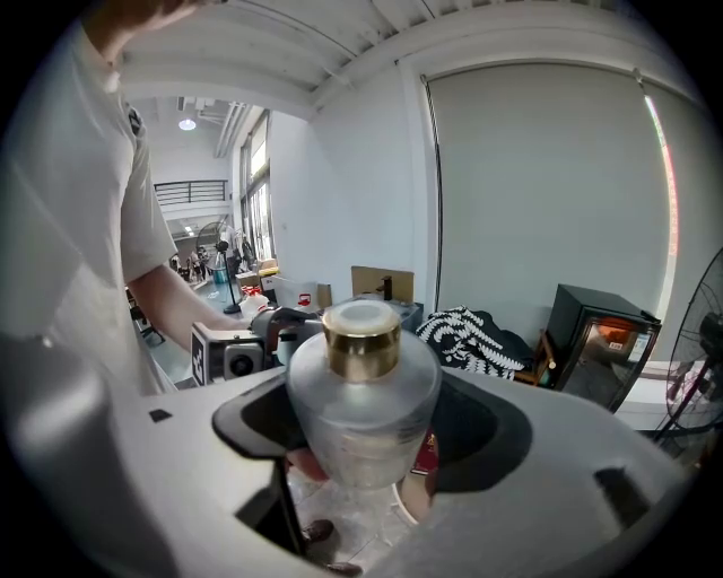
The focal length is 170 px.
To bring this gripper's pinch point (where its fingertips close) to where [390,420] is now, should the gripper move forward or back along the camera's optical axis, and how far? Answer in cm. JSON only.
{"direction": "back", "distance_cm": 4.4}

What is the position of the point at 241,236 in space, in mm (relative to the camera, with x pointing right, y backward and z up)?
(-3673, -4446, 1499)

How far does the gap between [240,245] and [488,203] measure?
5812 mm

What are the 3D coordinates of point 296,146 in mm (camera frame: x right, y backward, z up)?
(-870, -1801, 1843)

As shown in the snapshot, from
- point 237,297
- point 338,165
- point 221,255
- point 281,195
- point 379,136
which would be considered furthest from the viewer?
point 237,297

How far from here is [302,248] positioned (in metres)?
2.106

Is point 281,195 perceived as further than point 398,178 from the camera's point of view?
Yes

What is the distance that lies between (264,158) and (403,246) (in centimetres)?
419.9

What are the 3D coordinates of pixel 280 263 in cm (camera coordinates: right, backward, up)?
(-135.1, -265.6, 37.0)

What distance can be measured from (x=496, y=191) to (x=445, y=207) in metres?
0.372

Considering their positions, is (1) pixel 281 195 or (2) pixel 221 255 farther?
(2) pixel 221 255

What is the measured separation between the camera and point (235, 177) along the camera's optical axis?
4366 mm

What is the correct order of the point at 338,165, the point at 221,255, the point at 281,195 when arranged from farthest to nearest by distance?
the point at 221,255 > the point at 281,195 > the point at 338,165

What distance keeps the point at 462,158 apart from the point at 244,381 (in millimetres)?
1501

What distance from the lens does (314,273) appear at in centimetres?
202.3

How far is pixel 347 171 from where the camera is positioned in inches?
54.04

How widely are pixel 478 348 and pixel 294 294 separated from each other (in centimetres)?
199.7

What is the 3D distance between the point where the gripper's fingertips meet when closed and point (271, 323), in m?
0.107

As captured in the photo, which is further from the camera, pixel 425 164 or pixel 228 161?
pixel 228 161

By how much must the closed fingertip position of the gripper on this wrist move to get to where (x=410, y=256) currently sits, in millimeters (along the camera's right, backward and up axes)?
(346, -1069, 259)

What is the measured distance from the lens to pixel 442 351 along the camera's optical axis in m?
0.763

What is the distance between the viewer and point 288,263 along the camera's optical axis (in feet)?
8.022

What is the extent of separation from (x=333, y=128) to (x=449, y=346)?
2087mm

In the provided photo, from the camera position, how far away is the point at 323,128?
1427 mm

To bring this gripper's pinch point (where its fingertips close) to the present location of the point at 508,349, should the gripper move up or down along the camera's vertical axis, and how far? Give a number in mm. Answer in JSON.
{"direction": "down", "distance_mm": 228}

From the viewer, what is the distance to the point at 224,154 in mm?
4478

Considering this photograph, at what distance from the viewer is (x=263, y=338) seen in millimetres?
152
